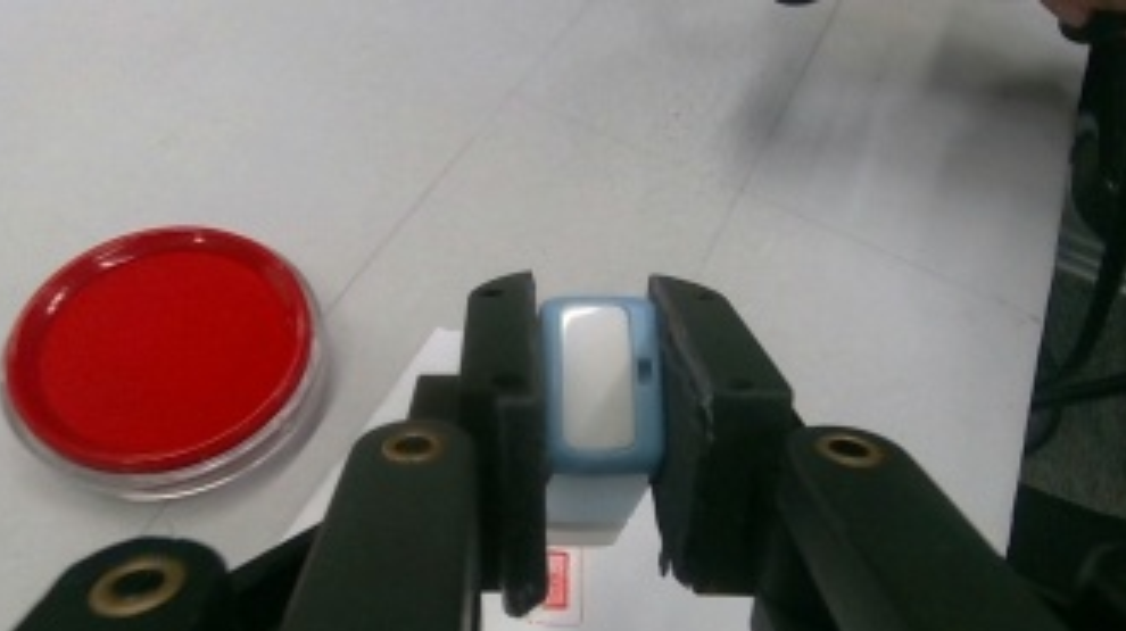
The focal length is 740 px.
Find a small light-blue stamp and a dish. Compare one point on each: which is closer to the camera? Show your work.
Small light-blue stamp: at (598, 387), depth ≈ 10.3 cm
Dish: at (158, 353), depth ≈ 19.0 cm
Depths: 10.3 < 19.0
Answer: small light-blue stamp
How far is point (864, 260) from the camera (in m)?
0.247
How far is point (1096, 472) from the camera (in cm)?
99.9
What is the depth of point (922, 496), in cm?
7.2
